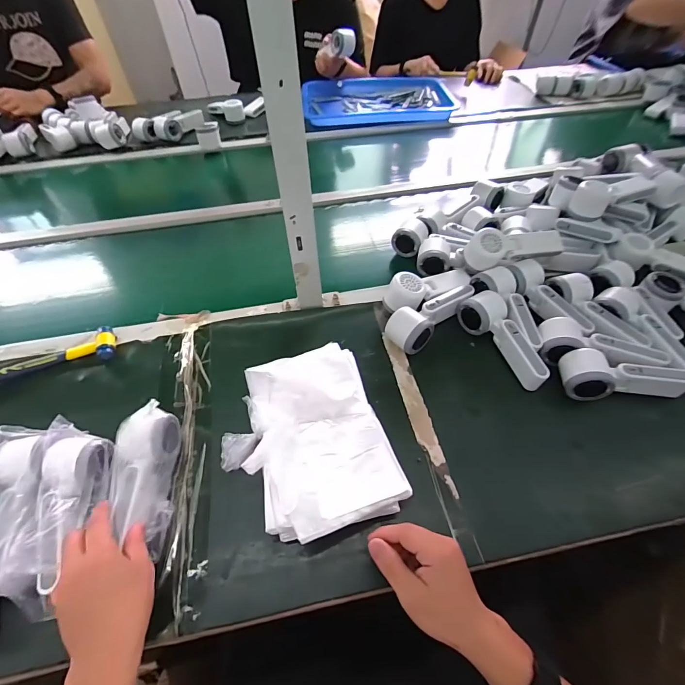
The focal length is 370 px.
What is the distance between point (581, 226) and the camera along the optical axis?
65.4 cm

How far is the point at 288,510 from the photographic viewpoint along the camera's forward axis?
1.254ft

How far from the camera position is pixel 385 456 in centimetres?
42.8

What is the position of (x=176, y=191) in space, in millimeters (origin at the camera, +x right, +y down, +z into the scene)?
(-807, -736, 1811)

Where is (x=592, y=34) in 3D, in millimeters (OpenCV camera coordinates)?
(907, -1119, 1349)

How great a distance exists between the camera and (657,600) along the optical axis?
52.4cm

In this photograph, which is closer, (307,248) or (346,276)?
(307,248)

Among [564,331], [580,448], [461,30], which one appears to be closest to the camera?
[580,448]

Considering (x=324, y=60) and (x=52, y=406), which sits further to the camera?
(x=324, y=60)

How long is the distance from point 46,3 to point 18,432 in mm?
1488

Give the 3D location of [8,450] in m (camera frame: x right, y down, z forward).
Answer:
(-0.385, 0.125, 0.429)

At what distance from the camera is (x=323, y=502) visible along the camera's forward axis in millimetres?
396

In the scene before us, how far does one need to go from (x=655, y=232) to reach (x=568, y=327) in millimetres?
334

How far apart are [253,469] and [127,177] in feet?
5.595

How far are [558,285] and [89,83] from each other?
155.8 centimetres

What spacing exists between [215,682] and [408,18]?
1.958 meters

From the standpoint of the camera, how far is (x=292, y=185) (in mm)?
460

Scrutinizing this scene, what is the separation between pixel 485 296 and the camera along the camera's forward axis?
1.903ft

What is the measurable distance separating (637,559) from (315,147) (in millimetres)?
1351

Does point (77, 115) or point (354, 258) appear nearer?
point (354, 258)

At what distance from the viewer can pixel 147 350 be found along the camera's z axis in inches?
23.30

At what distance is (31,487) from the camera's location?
1.353 ft

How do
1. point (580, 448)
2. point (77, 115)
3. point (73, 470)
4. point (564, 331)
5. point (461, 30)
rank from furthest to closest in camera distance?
point (461, 30)
point (77, 115)
point (564, 331)
point (580, 448)
point (73, 470)
